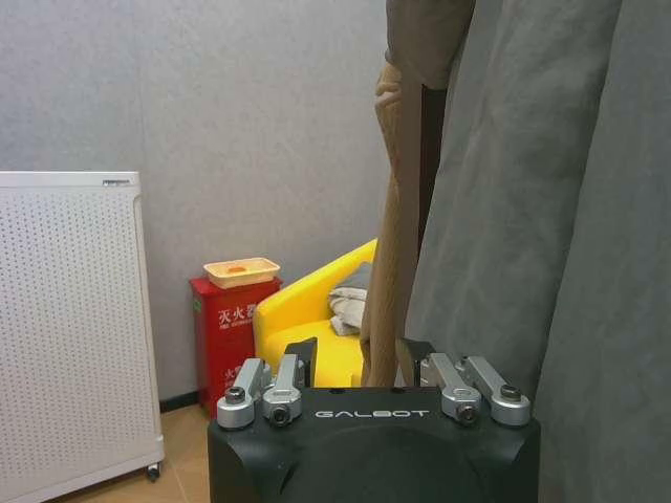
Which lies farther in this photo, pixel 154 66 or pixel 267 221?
pixel 267 221

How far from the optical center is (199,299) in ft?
4.497

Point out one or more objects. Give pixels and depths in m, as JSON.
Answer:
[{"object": "red box", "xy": [232, 324], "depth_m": 1.402}]

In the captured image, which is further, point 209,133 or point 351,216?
point 351,216

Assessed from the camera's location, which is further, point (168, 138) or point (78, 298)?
point (168, 138)

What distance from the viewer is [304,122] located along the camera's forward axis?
5.159ft

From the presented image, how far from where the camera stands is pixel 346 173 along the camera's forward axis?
1715 millimetres

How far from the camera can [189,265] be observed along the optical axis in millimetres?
1440

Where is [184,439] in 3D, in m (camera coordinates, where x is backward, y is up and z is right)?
(-1.368, -0.702, -0.530)

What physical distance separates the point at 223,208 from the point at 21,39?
77.6 cm

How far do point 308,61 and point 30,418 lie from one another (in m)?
1.567

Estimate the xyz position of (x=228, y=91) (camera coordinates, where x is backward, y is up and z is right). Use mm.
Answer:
(-1403, 620, -373)

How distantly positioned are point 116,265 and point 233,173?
0.582 m

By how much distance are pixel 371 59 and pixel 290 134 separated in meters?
0.550

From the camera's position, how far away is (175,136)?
4.402 ft

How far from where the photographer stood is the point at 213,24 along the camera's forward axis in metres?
1.341

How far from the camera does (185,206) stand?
1.397 meters

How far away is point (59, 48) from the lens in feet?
3.721
